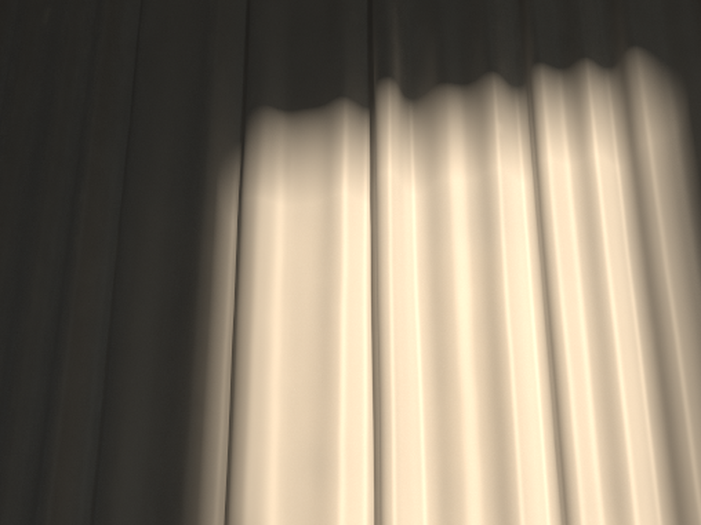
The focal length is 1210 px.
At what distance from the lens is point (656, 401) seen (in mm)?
4216

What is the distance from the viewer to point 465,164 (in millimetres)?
4888

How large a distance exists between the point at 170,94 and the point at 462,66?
1326 millimetres

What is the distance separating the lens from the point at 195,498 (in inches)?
178

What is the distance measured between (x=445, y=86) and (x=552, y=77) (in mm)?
448

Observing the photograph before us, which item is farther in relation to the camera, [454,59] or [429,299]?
[454,59]

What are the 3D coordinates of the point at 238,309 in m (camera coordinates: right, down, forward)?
(-0.44, 0.19, 4.82)

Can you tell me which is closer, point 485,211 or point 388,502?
point 388,502

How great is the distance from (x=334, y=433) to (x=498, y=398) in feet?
2.05

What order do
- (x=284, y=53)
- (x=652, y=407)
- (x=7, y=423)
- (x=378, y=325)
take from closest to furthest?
(x=652, y=407)
(x=378, y=325)
(x=7, y=423)
(x=284, y=53)

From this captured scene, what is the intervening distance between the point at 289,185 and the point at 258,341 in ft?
2.38

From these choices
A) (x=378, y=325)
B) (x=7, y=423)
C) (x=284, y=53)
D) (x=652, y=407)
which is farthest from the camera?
(x=284, y=53)

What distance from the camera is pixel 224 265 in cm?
504

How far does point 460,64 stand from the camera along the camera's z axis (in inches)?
202

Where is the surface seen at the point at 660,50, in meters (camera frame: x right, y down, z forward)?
(1.25, -0.85, 4.88)

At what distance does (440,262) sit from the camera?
15.4 ft

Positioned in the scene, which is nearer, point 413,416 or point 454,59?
point 413,416

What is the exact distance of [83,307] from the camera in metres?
5.08

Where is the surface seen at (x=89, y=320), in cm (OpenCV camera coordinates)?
(-108, 24, 508)

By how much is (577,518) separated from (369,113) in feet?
6.58

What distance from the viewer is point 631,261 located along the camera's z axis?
4512mm

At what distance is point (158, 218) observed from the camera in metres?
5.18

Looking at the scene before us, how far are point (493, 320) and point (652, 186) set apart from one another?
79 centimetres
